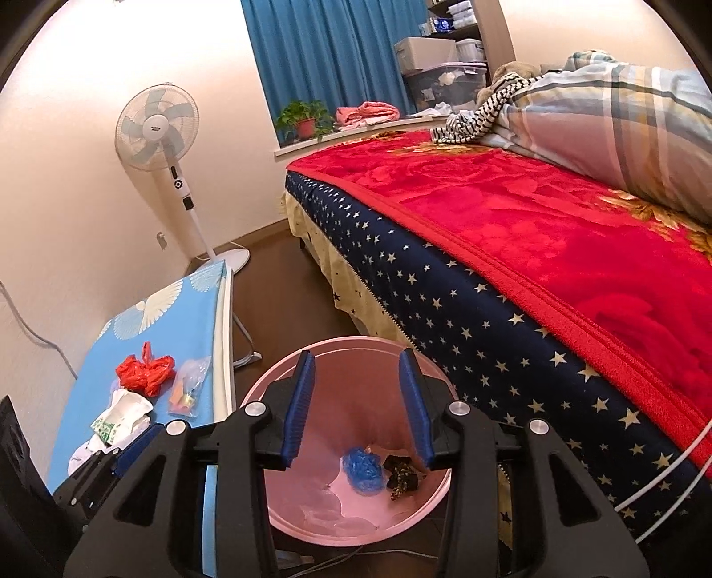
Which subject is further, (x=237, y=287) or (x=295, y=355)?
(x=237, y=287)

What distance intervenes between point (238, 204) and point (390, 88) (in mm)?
1693

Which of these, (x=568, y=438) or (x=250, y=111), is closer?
(x=568, y=438)

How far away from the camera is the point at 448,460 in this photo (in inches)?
2.43

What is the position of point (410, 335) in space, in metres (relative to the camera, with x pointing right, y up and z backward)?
(0.065, -0.052, -0.322)

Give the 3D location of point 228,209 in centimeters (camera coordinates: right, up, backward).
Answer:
(-75.4, 49.4, -144.9)

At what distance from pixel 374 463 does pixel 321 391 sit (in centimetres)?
19.7

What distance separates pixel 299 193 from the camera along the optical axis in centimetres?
71.2

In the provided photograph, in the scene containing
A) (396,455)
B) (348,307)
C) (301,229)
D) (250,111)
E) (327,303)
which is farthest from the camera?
(250,111)

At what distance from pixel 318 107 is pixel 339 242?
167.7 centimetres

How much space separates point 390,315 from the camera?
35.1 centimetres

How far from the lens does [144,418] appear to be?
0.26m

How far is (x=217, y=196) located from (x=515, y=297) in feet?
5.34

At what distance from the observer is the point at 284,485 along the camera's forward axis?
0.902 ft

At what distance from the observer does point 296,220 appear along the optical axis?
869 millimetres

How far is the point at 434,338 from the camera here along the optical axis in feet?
0.86

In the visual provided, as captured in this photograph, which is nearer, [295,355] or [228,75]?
[295,355]

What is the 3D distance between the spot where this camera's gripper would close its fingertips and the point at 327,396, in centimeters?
27.8

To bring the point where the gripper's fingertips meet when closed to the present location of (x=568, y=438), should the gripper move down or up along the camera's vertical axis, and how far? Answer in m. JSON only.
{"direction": "down", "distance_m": 0.052}

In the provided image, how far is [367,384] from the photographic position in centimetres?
36.7

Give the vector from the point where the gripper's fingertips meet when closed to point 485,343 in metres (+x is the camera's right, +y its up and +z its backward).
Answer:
(0.093, -0.001, -0.050)

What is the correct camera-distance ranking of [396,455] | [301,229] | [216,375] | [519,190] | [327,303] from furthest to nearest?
[327,303], [301,229], [396,455], [216,375], [519,190]

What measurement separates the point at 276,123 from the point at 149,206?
95.6 centimetres

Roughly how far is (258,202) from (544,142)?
1504 mm

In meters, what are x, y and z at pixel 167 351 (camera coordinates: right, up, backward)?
(-0.340, -0.106, -0.403)

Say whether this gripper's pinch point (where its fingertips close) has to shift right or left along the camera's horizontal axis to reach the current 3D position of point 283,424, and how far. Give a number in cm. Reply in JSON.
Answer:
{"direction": "left", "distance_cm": 2.3}

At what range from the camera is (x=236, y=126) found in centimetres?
123.1
